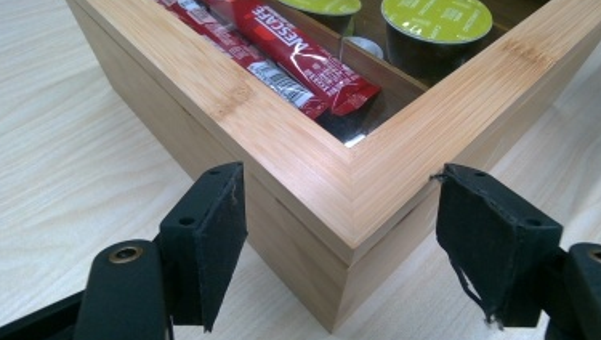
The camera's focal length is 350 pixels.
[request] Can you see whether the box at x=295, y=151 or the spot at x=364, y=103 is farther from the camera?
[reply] The spot at x=364, y=103.
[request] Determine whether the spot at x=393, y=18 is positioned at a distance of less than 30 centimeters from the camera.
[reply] Yep.
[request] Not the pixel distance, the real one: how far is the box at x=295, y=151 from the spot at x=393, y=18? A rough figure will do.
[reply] Approx. 10 centimeters.
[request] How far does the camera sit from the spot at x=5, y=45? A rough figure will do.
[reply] Approx. 29 centimeters.
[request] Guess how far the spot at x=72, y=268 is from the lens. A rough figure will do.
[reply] Approx. 17 centimeters.
